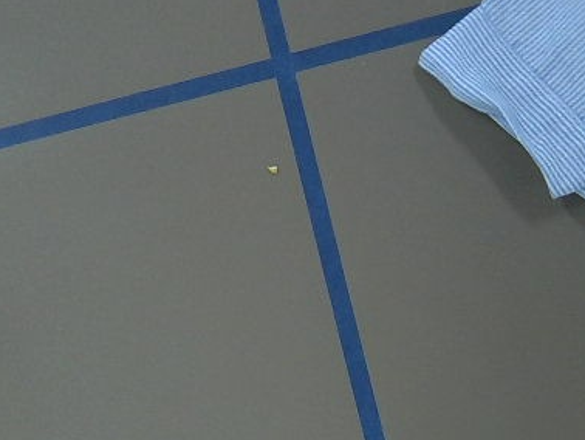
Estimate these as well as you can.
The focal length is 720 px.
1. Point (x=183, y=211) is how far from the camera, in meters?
0.365 m
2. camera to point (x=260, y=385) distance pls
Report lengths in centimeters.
35.3 cm
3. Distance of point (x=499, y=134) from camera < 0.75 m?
Yep
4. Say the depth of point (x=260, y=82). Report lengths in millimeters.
367 mm
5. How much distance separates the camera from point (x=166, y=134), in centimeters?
36.9 cm
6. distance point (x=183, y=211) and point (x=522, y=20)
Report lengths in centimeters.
19.1 cm
